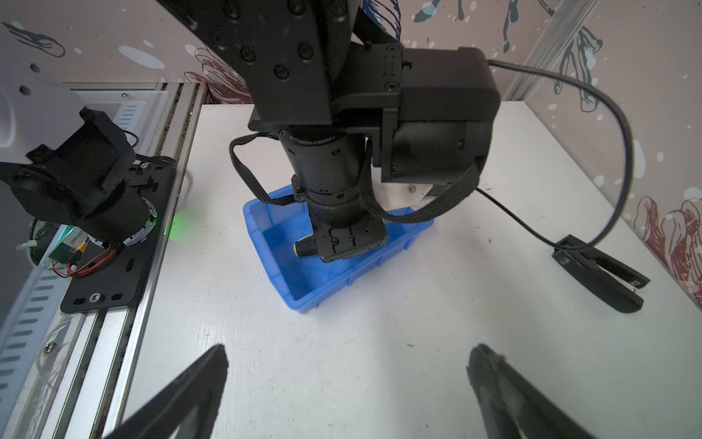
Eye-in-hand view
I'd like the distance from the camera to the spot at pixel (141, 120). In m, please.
0.427 m
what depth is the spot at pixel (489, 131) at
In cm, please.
12.9 cm
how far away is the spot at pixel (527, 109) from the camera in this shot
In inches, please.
22.2 in
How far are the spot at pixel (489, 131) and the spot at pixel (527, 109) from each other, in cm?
57.9 cm
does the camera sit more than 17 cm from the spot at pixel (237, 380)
Yes
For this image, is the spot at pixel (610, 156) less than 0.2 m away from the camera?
No
